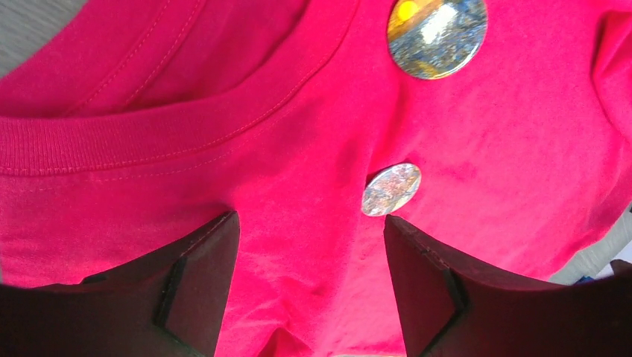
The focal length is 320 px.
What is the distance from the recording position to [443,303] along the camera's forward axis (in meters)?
0.082

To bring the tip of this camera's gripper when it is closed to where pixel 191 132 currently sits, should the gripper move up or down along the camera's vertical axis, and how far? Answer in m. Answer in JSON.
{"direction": "up", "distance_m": 0.037}

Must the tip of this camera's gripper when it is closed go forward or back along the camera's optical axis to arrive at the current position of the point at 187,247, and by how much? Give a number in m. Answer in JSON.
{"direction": "back", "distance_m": 0.051}

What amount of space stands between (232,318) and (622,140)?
42.1 centimetres

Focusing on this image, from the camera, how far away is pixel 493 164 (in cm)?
24.9

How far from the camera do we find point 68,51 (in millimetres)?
101

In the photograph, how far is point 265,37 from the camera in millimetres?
124

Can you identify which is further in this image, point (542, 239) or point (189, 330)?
point (542, 239)

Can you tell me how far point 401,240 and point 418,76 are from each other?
0.296 ft

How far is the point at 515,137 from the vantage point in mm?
245

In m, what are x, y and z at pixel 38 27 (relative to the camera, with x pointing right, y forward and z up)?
(-0.083, 0.096, 0.046)

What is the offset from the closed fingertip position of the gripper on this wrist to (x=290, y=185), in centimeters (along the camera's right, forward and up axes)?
(-1.0, 1.4, 1.5)

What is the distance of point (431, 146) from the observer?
202 millimetres

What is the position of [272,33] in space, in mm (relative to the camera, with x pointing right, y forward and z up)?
(-17, 125, 57)

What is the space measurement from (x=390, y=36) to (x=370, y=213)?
0.357ft

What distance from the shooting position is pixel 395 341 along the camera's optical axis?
33.3 cm

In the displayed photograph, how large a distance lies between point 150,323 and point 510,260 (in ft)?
1.365

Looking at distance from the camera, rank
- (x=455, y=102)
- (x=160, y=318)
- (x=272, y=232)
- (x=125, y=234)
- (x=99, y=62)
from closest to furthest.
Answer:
(x=160, y=318) < (x=99, y=62) < (x=125, y=234) < (x=272, y=232) < (x=455, y=102)

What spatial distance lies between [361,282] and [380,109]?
145 mm

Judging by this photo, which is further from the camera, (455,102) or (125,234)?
(455,102)

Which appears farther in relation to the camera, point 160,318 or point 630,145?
point 630,145

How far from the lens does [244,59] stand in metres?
0.125

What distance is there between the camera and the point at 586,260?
567mm

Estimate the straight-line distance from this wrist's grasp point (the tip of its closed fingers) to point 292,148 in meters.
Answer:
0.034

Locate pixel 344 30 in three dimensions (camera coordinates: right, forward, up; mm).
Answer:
(12, 136, 63)

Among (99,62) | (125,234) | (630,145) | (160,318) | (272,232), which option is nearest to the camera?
(160,318)

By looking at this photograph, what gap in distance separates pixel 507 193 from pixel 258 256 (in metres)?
0.232
